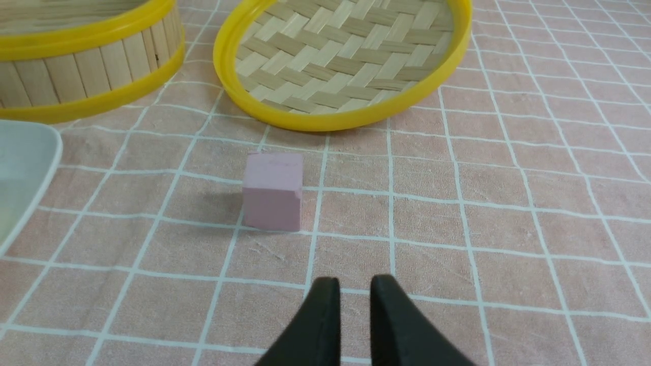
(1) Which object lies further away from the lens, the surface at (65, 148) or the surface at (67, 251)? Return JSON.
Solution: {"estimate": "surface at (65, 148)"}
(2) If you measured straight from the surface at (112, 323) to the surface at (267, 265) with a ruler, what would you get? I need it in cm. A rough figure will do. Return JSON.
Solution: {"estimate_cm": 8}
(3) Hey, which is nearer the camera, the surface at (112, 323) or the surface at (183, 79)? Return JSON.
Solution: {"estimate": "surface at (112, 323)"}
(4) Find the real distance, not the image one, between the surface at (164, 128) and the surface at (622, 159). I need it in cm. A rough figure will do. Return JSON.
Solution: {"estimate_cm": 36}
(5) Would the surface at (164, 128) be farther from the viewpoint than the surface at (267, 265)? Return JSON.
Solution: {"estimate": true}
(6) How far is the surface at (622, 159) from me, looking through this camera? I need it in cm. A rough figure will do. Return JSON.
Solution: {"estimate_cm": 36}
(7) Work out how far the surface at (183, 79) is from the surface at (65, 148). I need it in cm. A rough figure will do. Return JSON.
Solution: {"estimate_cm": 12}
